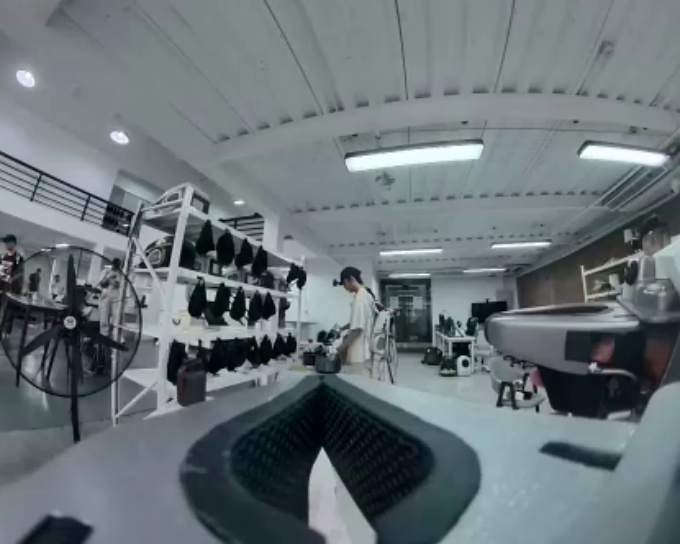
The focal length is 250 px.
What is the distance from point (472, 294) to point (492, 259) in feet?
3.166

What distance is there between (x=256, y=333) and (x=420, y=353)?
483.9cm

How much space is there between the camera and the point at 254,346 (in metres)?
2.171

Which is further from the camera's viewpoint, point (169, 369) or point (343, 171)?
point (343, 171)

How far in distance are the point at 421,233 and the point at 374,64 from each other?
3.909 meters

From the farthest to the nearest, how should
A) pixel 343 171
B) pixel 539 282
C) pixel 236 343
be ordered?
pixel 539 282 → pixel 343 171 → pixel 236 343

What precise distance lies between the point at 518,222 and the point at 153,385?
18.981 ft

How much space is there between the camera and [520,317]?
14.8 cm

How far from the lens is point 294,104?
1.858m

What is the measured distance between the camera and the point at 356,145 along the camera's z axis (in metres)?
2.430

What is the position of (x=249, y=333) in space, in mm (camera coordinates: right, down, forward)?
(-808, 569, 2135)

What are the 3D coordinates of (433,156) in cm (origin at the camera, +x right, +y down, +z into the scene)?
(83.4, -99.8, 198.9)

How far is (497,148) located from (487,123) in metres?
0.484

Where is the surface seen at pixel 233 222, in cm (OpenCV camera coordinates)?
(-288.1, -134.6, 624.2)

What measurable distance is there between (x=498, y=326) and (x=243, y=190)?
3158 mm

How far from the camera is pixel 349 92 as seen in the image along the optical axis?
1.756 metres

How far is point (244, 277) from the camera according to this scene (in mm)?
2382

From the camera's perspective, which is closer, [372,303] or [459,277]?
[372,303]

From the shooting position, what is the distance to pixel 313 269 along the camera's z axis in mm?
6618

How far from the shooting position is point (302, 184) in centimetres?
325.1

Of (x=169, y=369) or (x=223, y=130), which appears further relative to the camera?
(x=223, y=130)

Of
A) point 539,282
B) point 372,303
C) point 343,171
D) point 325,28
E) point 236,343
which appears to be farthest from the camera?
point 539,282

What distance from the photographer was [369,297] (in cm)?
237.3
